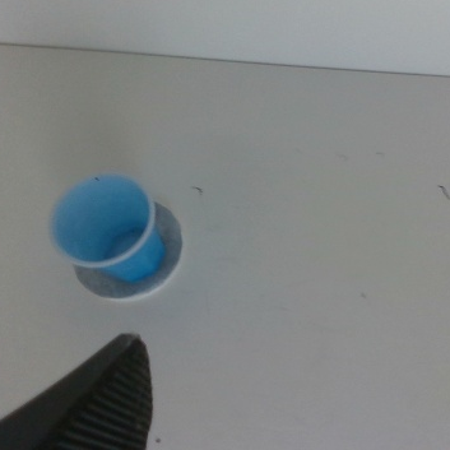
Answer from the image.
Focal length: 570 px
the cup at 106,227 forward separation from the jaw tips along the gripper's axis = 318 mm.
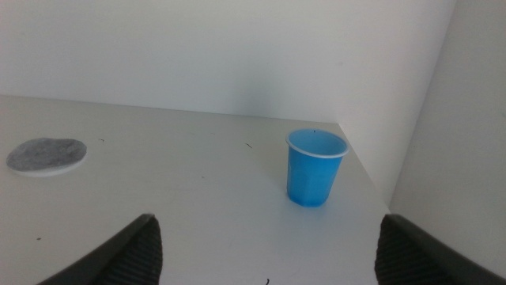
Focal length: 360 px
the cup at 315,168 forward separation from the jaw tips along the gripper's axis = 251 mm.
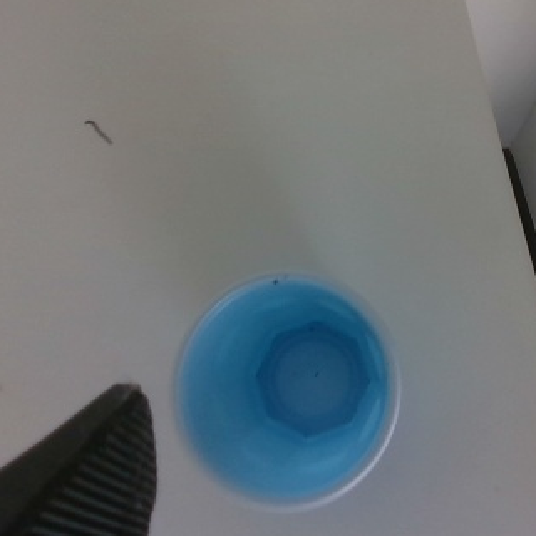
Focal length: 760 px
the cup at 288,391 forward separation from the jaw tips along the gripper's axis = 169 mm.
